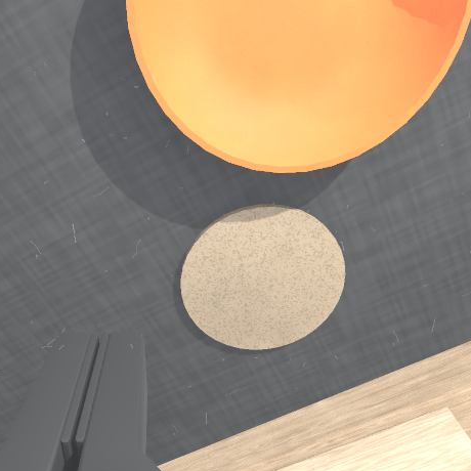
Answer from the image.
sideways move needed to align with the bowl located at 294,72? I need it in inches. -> Right: 2.8 inches
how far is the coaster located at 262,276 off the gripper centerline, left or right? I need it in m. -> Right: 0.064 metres
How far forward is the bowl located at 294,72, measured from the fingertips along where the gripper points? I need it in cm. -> 12.7 centimetres
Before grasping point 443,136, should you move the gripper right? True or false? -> True
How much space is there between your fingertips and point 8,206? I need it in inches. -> 5.7 inches
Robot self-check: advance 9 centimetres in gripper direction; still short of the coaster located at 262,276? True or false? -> True
